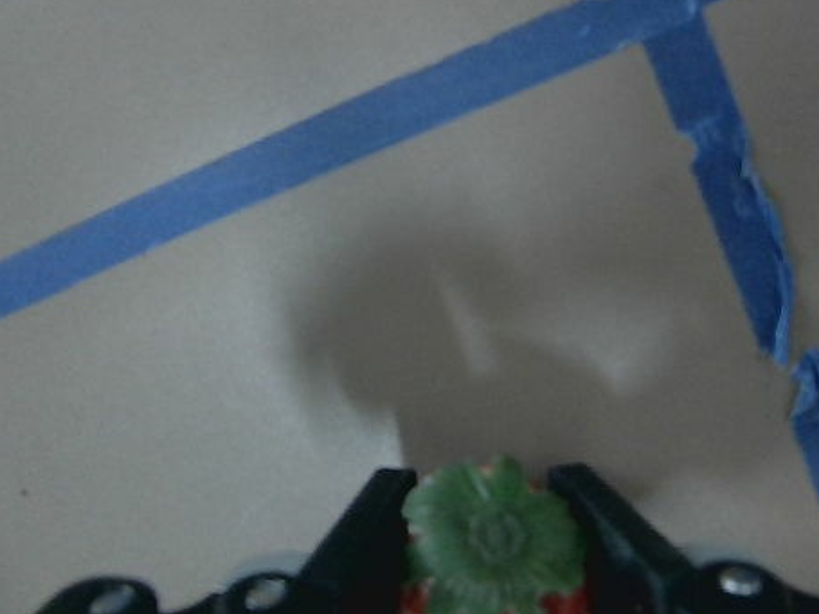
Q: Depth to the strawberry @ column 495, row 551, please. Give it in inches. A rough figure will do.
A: 5
